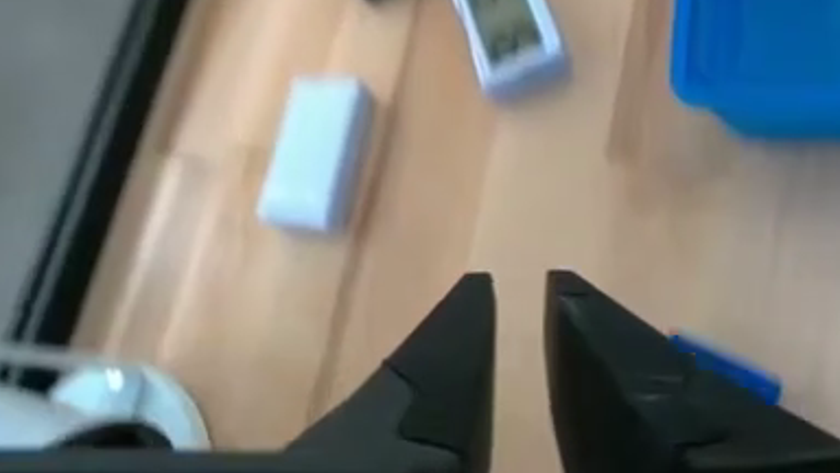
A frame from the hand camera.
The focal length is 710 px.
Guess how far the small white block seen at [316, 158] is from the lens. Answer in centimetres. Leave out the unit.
29.5
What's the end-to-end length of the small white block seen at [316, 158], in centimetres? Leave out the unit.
6.6
